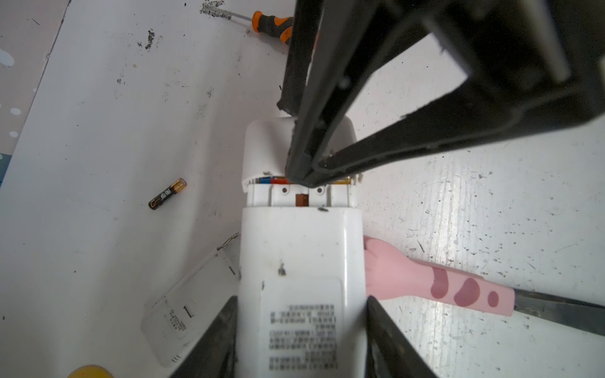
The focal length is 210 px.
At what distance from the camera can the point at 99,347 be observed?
0.222 m

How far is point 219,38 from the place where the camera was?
0.261m

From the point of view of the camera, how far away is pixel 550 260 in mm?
188

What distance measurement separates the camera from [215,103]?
249 mm

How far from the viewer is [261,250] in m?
0.086

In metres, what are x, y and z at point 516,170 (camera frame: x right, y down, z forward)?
(0.205, -0.012, 0.202)

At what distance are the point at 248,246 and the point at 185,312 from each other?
0.170 m

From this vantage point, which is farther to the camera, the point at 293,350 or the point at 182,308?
the point at 182,308

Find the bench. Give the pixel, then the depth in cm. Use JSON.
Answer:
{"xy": [98, 114], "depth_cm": 26.5}

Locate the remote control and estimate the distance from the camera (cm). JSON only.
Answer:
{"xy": [301, 249], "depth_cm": 8.6}

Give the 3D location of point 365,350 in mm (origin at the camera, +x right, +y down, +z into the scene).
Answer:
(25, 61, 83)

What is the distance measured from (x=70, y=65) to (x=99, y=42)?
0.048 metres

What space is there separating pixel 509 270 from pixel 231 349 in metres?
0.241

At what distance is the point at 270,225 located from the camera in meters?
0.088

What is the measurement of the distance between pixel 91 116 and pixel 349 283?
1.164 ft

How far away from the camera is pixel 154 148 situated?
249 millimetres

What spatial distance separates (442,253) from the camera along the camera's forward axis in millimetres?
199

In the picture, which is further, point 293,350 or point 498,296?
point 498,296
